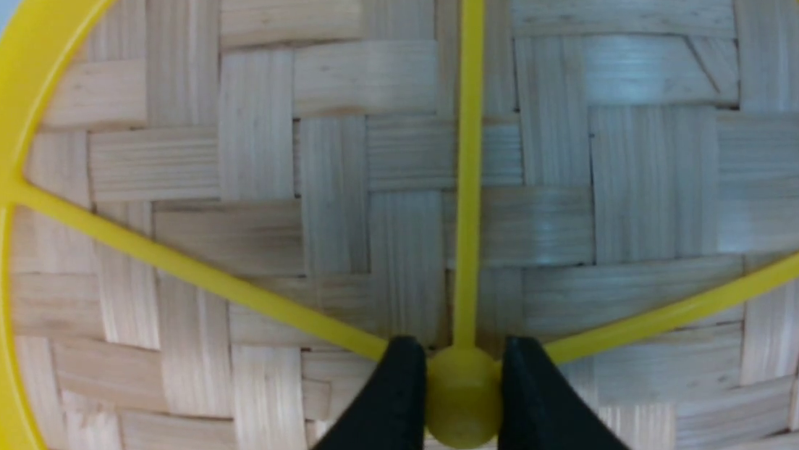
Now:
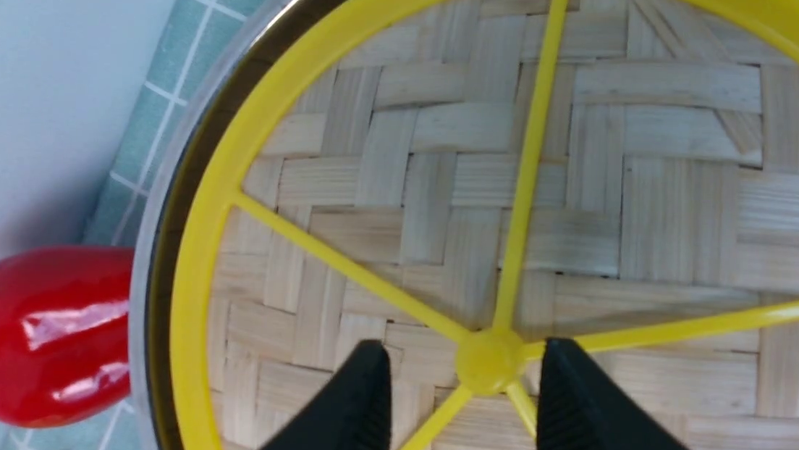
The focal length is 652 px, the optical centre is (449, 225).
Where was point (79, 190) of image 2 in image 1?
hidden
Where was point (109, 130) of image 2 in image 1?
hidden
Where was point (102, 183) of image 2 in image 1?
hidden
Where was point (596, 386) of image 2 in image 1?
on the gripper
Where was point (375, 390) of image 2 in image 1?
on the gripper
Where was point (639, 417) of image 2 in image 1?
on the gripper
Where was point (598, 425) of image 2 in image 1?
on the gripper
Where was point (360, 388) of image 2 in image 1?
on the gripper
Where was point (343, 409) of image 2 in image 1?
on the gripper
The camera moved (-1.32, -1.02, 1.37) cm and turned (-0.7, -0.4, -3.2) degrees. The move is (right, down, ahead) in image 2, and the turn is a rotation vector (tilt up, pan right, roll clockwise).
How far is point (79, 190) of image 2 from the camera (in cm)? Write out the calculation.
Same point in image 1: hidden, so can't triangulate
Depth by eye ≈ 30.6 cm
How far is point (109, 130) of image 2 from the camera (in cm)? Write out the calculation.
Same point in image 1: hidden, so can't triangulate
Depth by eye ≈ 30.7 cm
